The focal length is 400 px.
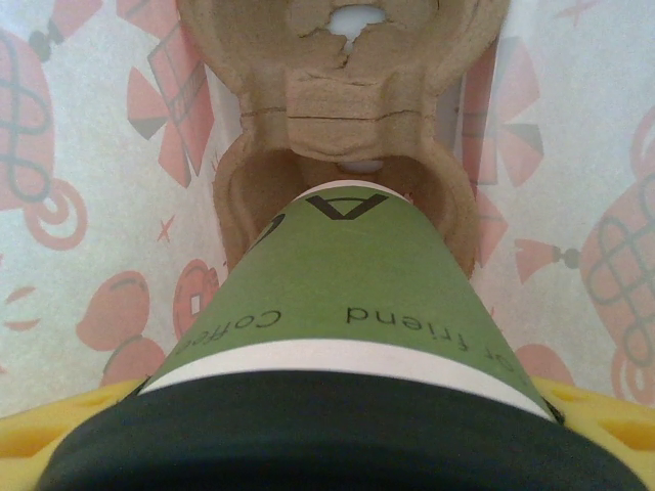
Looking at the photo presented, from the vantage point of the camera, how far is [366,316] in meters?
0.07

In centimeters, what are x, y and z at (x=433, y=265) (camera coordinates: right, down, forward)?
(2.5, 0.4, 9.1)

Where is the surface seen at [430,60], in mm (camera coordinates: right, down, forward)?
(38, -65, 140)

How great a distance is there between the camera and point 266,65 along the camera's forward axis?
147 millimetres

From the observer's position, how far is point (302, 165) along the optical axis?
173 millimetres

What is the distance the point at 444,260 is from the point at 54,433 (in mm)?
86

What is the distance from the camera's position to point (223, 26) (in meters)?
0.14

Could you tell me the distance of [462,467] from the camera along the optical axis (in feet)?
0.15

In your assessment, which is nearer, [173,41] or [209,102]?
[173,41]

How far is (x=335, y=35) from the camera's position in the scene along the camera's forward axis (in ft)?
0.53

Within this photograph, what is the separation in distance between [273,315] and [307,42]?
128mm

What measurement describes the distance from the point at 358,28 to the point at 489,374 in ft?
0.48

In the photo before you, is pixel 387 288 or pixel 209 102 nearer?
pixel 387 288

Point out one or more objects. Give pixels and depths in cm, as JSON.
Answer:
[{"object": "coffee", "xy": [348, 277], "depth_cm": 7.8}, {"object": "black lid", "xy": [328, 445], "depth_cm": 4.7}, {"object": "pulp carrier", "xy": [348, 102], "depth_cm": 14.5}]

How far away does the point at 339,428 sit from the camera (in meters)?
0.05

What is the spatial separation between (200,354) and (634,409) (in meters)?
0.08

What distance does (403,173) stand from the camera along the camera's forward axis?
0.542 feet
